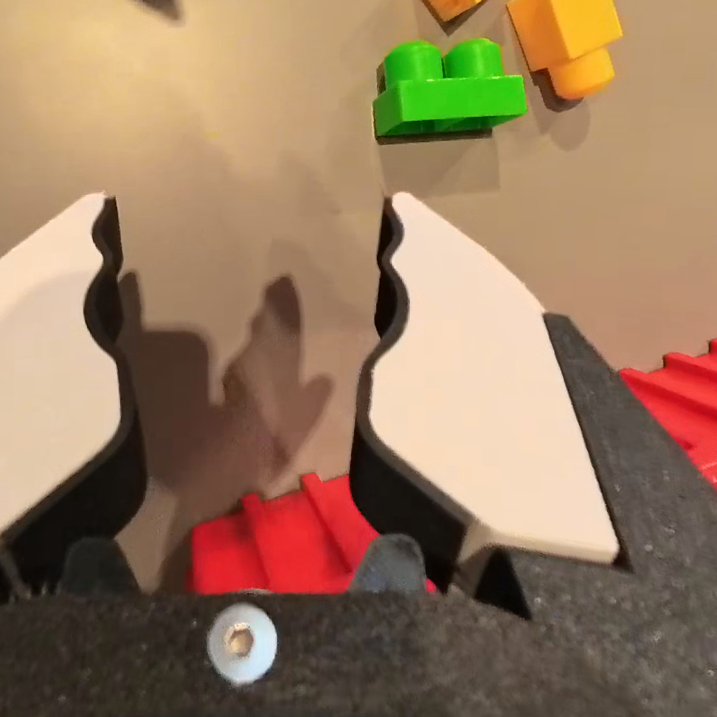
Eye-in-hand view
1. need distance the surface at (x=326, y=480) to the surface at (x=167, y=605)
269 mm or so.
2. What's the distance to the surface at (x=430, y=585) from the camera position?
The depth is 81 mm.
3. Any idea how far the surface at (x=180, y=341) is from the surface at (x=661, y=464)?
My estimate is 231 mm.
